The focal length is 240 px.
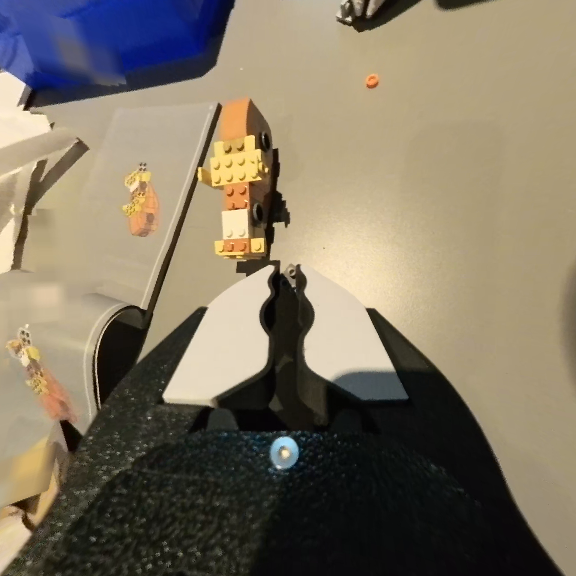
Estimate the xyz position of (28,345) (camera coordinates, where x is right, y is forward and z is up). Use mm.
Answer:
(-180, 167, -40)

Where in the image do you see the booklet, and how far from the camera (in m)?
[140, 199], 0.209 m

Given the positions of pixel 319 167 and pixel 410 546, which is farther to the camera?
pixel 319 167

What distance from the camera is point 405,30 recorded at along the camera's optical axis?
0.170 meters

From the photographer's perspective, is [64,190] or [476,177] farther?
[64,190]

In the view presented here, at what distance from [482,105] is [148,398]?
22.0cm

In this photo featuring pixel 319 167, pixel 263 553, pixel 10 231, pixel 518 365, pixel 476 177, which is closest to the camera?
pixel 263 553

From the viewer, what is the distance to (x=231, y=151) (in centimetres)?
13.9

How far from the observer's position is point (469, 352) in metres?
0.120

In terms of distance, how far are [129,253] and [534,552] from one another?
24.4 centimetres

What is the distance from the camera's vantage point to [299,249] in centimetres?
15.9

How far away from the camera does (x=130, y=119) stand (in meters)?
0.234

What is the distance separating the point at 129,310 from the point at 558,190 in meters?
0.265

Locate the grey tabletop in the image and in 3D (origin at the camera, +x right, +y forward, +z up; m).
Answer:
(421, 187), at (0.079, 0.144, 0.060)

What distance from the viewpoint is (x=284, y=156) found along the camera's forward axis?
0.585 ft

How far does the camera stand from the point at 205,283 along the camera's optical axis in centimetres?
17.5

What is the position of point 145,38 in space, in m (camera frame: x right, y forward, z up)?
(-0.132, 0.223, 0.230)

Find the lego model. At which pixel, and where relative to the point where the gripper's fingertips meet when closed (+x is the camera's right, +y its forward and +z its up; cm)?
(241, 177), offset (-2.6, -0.6, 5.2)

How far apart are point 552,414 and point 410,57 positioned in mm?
223

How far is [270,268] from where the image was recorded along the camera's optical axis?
0.120 m
